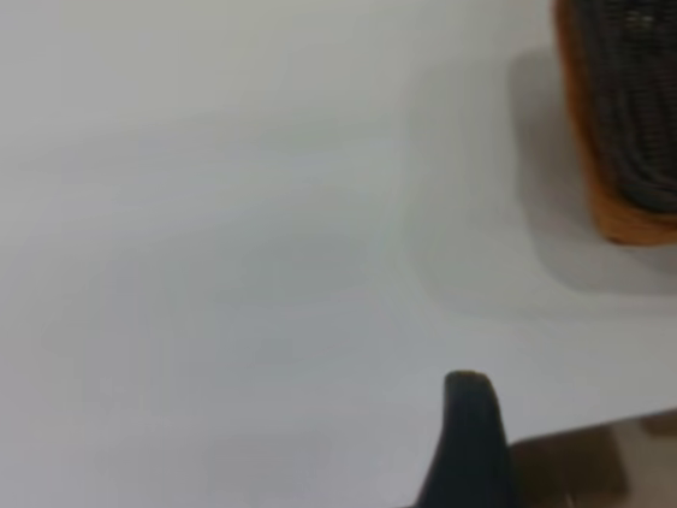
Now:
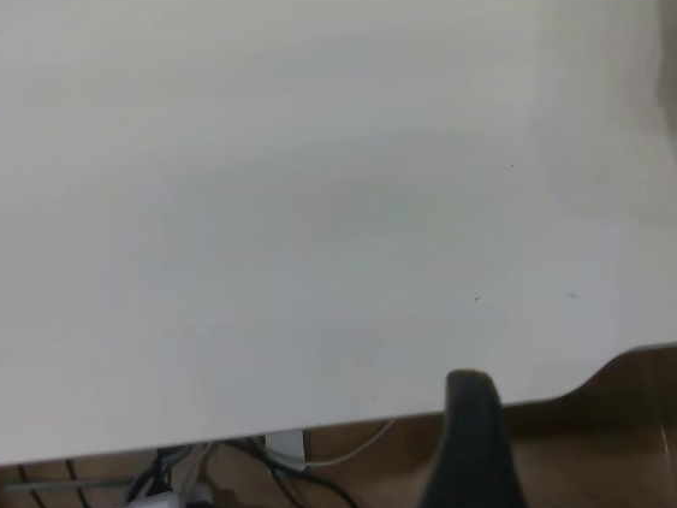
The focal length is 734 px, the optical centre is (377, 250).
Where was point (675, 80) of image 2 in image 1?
[532, 180]
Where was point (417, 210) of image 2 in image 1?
[300, 317]
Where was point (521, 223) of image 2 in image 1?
[401, 324]
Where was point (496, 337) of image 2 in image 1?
[382, 441]
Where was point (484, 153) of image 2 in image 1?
[361, 257]
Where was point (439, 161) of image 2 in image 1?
[319, 267]
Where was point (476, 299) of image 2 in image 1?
[362, 403]
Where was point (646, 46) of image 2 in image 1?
[504, 150]
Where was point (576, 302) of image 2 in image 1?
hidden
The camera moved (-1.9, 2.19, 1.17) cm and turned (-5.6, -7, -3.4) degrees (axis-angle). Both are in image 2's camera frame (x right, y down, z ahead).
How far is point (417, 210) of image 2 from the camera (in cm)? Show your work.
In image 1: (300, 317)
Lens distortion: small
Corrected for the turn = (300, 317) rotated by (5.6, 7, 3.4) degrees = (388, 243)
Shift in y = 243 - 210 = 33 px
Pixels from centre = 243 - 250 = -7 px
Depth = (focal length * move down - pixels from centre * move ahead) / shift = (734 * 2.19 - (-7) * 1.17) / 33 = (1607.46 - (-8.19)) / 33 = 1615.65 / 33 = 49.0 cm
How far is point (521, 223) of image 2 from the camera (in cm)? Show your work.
In image 1: (401, 324)
Lens distortion: small
Corrected for the turn = (401, 324) rotated by (5.6, 7, 3.4) degrees = (489, 256)
Shift in y = 256 - 223 = 33 px
Pixels from centre = 256 - 250 = 6 px
Depth = (focal length * move down - pixels from centre * move ahead) / shift = (734 * 2.19 - 6 * 1.17) / 33 = (1607.46 - 7.02) / 33 = 1600.44 / 33 = 48.5 cm
